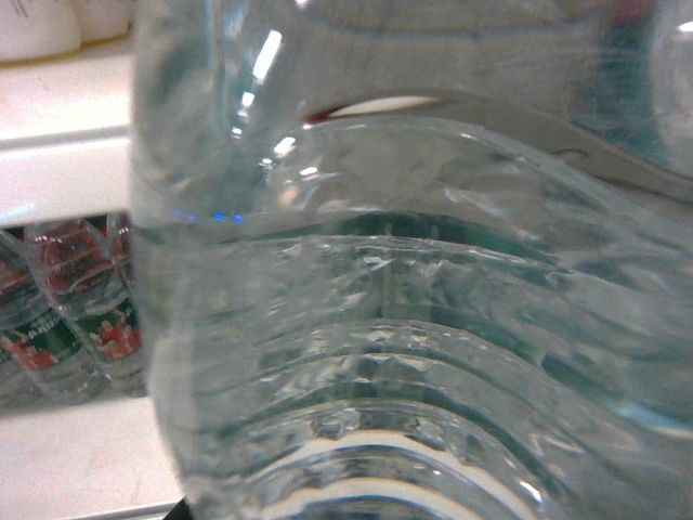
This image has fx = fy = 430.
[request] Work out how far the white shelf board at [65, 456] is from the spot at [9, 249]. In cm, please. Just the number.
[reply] 19.5
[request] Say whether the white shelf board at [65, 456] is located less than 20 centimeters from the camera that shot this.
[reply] no
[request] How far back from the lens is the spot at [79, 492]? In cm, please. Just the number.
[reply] 36.4
